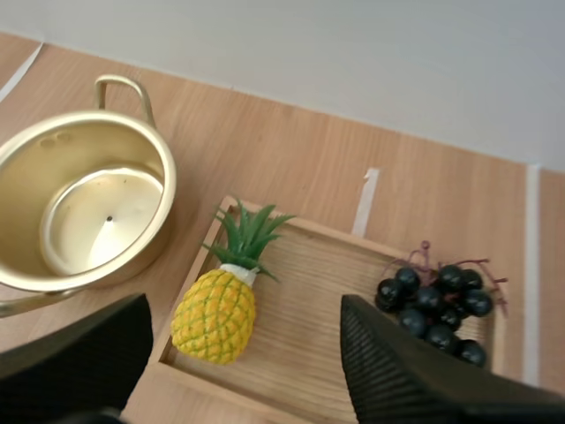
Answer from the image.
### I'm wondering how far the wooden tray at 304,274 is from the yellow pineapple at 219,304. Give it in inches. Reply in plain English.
The straight-line distance between the yellow pineapple at 219,304 and the wooden tray at 304,274 is 3.6 in.

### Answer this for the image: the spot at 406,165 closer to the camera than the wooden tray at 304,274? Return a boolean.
False

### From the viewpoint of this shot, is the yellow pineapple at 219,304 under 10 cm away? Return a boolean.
False

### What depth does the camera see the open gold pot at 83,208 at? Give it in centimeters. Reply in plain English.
The open gold pot at 83,208 appears at a camera distance of 33.5 cm.

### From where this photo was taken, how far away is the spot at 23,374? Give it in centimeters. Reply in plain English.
The depth of the spot at 23,374 is 6.3 cm.

